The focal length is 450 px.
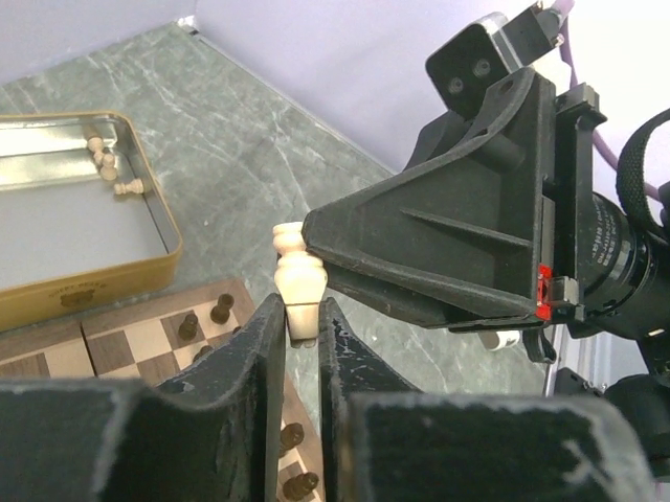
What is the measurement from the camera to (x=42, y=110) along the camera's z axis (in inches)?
19.19

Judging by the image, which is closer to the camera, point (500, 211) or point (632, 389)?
point (500, 211)

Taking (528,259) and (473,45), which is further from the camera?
(473,45)

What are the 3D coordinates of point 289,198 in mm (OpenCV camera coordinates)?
(-57, -65, 560)

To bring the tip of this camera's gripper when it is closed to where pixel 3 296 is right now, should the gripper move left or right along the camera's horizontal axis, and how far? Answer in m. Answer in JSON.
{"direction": "left", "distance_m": 0.229}

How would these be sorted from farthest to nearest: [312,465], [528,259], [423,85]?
[423,85] > [312,465] > [528,259]

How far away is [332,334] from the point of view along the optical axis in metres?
0.110

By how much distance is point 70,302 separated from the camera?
36.5cm

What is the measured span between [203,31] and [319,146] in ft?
0.970

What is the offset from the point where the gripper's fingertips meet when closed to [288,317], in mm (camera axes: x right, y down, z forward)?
(-4, 2, -12)

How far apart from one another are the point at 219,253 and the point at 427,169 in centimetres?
35.6

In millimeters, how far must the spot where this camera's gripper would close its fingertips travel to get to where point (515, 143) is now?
100

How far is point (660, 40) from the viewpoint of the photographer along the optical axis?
491mm

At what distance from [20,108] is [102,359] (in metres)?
0.317

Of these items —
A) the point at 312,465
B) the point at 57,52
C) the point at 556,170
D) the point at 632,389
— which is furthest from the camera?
the point at 57,52

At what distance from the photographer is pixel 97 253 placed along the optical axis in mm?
416

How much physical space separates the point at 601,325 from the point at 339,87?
553 millimetres

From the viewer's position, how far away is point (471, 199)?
16.4 cm

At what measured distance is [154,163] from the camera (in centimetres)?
50.7

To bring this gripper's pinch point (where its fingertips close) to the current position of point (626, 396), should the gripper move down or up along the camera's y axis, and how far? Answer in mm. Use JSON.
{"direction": "down", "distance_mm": 119}

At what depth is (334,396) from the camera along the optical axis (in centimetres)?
7.3

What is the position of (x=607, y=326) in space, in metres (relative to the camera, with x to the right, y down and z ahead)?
(0.135, 0.038, 0.225)

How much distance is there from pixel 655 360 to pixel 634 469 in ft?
0.855

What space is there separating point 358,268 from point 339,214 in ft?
0.057

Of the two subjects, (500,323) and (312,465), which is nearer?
(500,323)

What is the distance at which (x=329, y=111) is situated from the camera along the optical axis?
716 millimetres

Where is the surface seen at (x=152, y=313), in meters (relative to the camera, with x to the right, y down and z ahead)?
(-0.156, 0.053, 0.381)
